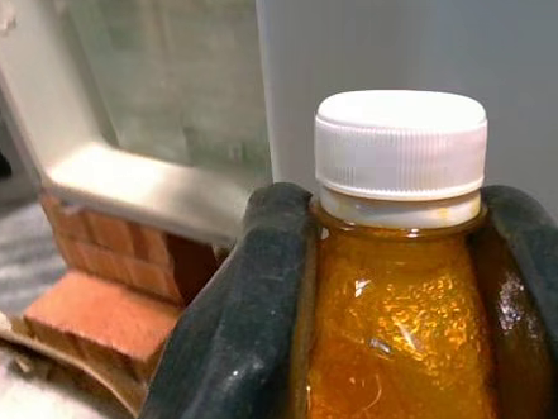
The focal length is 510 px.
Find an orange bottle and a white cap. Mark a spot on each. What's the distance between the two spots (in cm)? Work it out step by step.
Orange bottle: pixel (400, 376), depth ≈ 7.5 cm
White cap: pixel (400, 143), depth ≈ 7.1 cm
Difference across the image ≈ 3.4 cm
Depth difference = 7.5 − 7.1 = 0.4 cm
Total distance = √(difference across the image² + depth difference²) = √(3.4² + 0.4²) = 3.4 cm
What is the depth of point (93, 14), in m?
0.559
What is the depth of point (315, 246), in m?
0.079
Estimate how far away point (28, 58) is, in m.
0.561
